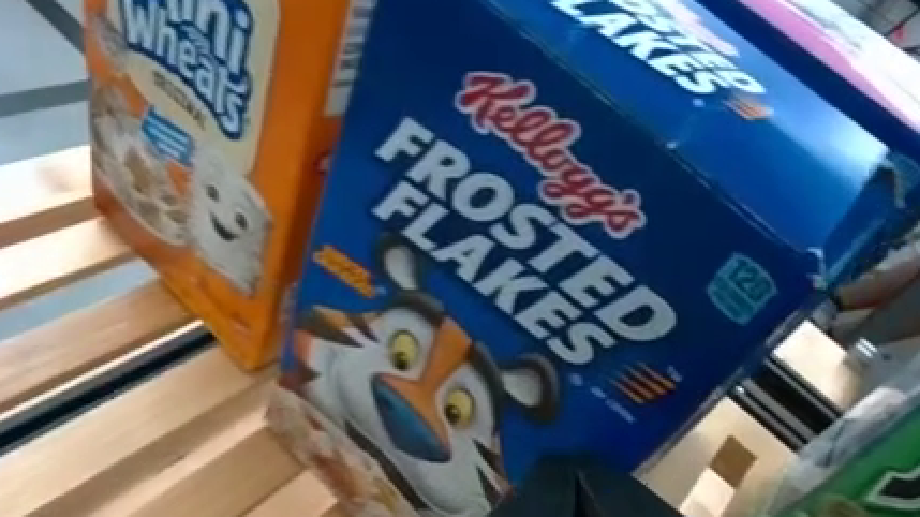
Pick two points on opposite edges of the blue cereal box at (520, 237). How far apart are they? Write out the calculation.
Physical span ~ 6.8 cm
Edges: (358, 81), (700, 409)
Span in the image = sqrt((700 - 358)**2 + (409 - 81)**2) = 474 px
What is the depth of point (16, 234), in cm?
18.3
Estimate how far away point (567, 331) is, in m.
0.101
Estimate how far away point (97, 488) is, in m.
0.151
